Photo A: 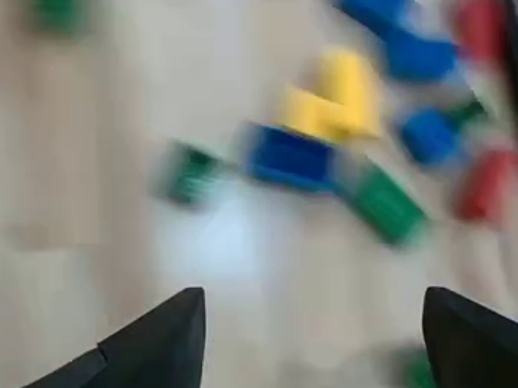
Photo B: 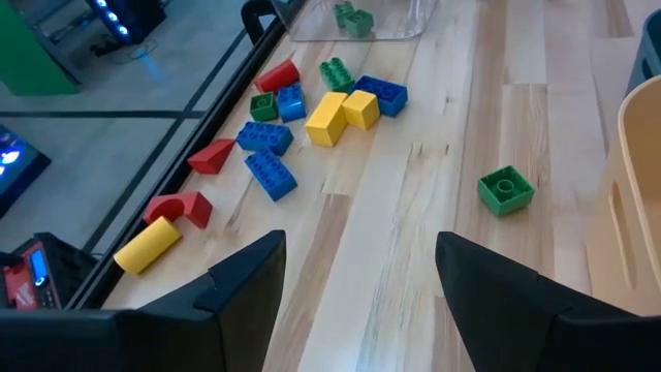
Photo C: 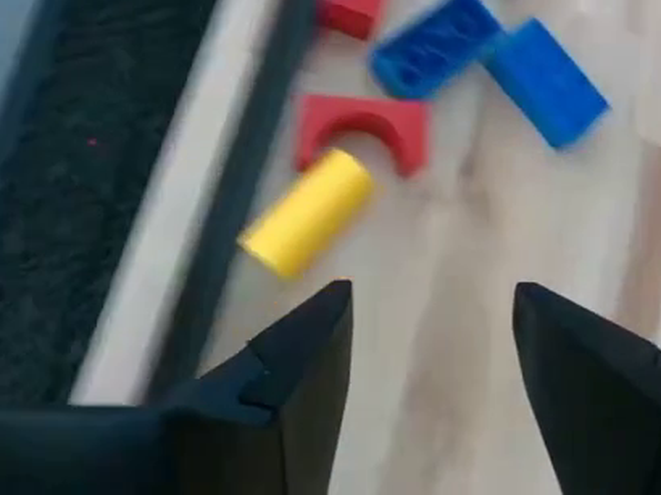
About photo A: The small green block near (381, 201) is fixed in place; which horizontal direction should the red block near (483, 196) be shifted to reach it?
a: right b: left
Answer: b
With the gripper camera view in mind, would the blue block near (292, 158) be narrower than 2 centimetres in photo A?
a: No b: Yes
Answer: a
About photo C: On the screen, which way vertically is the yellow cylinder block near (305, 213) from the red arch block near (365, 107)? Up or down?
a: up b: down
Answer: b
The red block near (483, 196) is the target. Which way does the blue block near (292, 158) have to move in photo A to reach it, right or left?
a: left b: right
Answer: b
